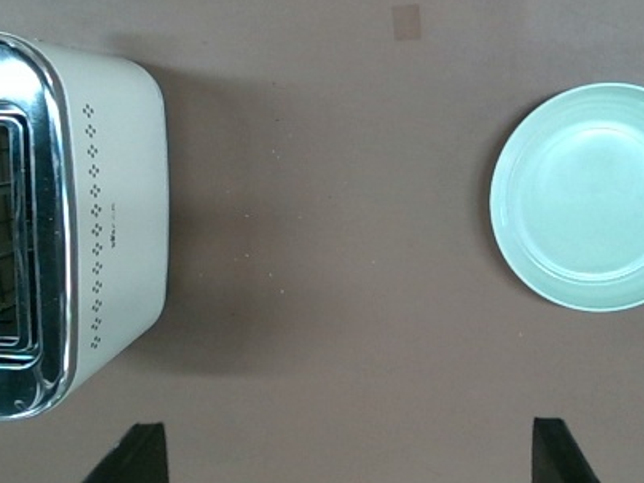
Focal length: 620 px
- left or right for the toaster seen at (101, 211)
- left
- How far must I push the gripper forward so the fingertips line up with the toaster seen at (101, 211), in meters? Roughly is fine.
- 0.25 meters
